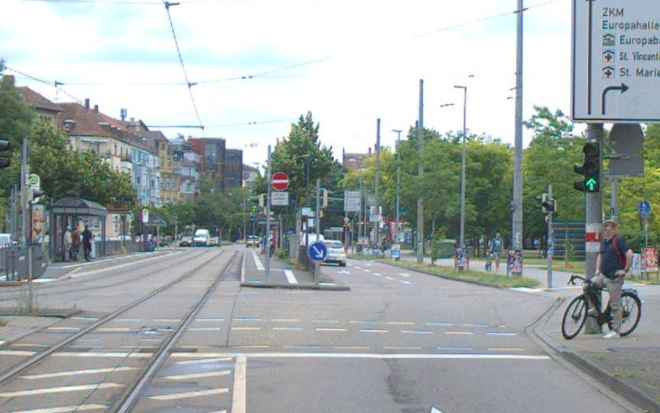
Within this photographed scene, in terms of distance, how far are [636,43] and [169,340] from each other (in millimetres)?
9026

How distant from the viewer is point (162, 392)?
41.9 ft

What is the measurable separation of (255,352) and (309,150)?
42.5m

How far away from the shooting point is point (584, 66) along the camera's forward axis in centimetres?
2226

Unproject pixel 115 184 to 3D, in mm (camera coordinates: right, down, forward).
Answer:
(-12392, -1225, 79552)

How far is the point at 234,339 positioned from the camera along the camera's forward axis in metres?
19.1

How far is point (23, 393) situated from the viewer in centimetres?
1267

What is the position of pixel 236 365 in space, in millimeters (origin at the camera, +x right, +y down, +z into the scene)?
(-1049, 1694, 15232)

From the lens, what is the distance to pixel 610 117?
22216 mm

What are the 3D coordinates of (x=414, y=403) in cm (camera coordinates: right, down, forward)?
(74, 164, 1181)

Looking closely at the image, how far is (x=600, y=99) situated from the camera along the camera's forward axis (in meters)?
22.2

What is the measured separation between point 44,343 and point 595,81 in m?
9.79

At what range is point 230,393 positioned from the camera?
12.7 m

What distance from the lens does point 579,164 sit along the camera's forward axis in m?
72.6

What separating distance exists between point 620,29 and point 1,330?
35.5ft

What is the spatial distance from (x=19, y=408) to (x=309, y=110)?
161 feet

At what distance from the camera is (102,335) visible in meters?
19.8
